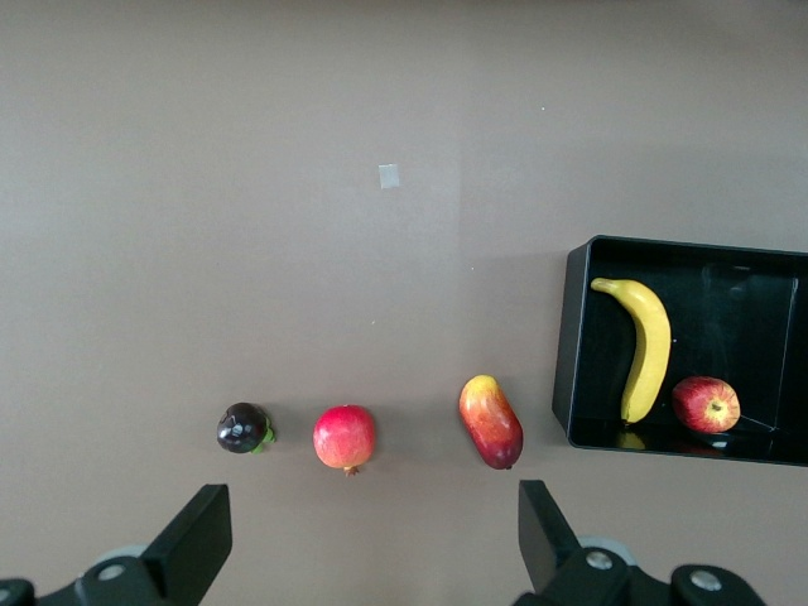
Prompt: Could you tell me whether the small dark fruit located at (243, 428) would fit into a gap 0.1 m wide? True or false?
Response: true

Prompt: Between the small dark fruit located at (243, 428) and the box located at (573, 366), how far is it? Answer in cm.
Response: Best guess: 39.7 cm.

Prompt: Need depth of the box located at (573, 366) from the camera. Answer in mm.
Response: It's 549 mm away.

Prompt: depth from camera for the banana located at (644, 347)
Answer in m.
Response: Around 0.610 m.

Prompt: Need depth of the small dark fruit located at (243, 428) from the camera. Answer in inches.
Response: It's 23.3 in away.

